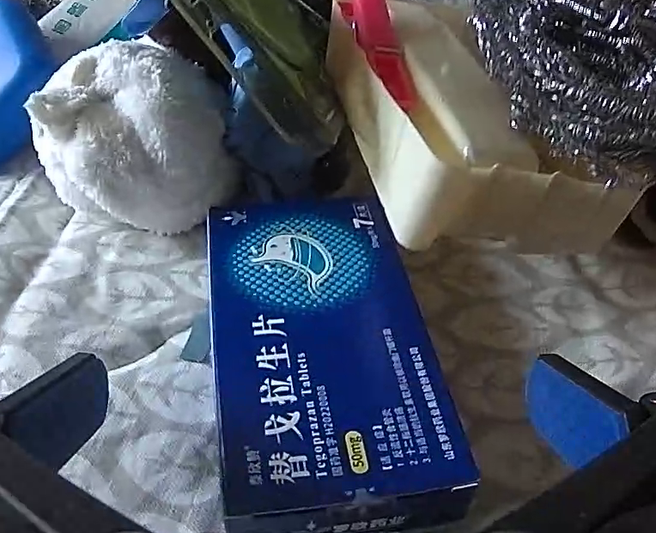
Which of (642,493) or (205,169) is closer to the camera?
(642,493)

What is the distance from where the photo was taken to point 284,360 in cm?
13.2

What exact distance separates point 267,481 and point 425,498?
2.9 cm

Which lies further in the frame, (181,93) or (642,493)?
(181,93)

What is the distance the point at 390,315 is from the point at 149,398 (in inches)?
2.26

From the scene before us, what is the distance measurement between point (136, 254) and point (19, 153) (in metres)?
0.073

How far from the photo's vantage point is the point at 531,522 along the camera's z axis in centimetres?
6.8

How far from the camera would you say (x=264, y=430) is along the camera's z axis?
120mm

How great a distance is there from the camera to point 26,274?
0.526ft

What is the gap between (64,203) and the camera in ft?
0.604

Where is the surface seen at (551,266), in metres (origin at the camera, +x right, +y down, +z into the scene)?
(0.075, 0.001, 0.209)

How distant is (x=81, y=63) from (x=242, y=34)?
45 millimetres

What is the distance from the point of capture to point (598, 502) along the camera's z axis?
71mm

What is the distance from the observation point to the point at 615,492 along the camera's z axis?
0.237 ft

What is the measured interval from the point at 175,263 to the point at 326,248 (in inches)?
1.62

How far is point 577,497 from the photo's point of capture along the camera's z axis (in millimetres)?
72

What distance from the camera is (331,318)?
142mm

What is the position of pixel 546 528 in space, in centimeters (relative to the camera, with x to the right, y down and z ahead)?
(2.5, 3.0, 6.7)

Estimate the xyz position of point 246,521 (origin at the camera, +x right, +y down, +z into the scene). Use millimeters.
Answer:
(-14, 46, 108)
